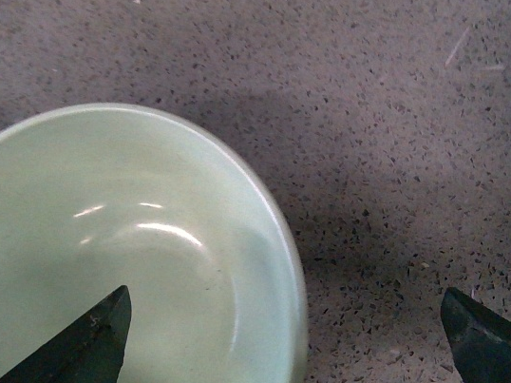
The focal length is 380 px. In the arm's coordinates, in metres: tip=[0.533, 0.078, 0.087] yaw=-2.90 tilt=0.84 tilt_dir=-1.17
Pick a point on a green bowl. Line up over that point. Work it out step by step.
Green bowl: pixel (217, 242)
Spot straight below the gripper: (276, 296)
Offset right in the image ≈ -0.025 m
Offset up in the image ≈ 0.022 m
Image right, in the arm's axes = (cos(yaw), sin(yaw)) = (cos(-2.90), sin(-2.90)) = (-0.971, -0.239)
Image up, in the arm's axes = (-sin(yaw), cos(yaw)) = (0.239, -0.971)
Move = offset right · image right + offset up · image up = -0.025 · (-0.971, -0.239) + 0.022 · (0.239, -0.971) = (0.030, -0.015) m
Target = tip + move = (0.533, 0.078) + (0.030, -0.015) = (0.563, 0.063) m
Length of the move = √(0.030² + (-0.015)²) = 0.034 m
Lined up before the move (within 0.02 m)? 0.034 ≥ 0.02, so no
